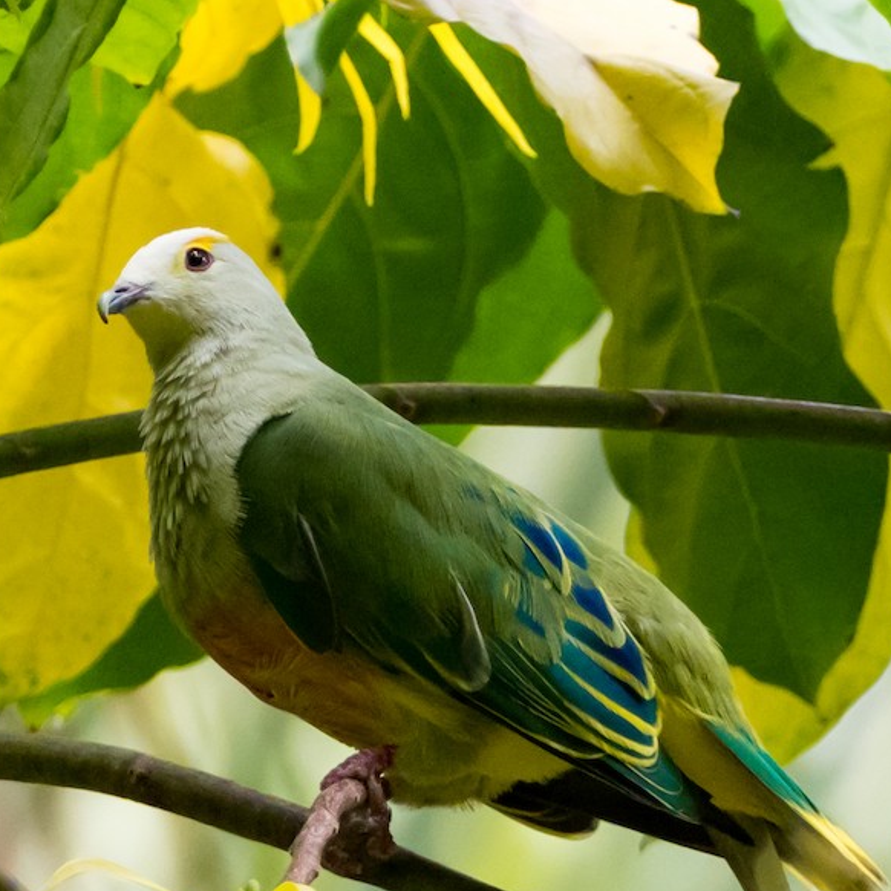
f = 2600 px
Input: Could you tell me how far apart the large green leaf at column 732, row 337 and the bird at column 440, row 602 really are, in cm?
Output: About 15.9 cm.
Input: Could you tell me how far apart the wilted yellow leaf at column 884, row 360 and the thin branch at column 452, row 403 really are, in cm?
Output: About 18.0 cm.
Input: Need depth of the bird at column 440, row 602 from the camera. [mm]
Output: About 566 mm.
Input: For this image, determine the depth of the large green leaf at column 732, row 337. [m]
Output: About 0.687 m.
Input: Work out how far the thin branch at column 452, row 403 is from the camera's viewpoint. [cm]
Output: About 56.1 cm.
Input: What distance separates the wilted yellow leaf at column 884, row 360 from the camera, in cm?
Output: About 69.4 cm.
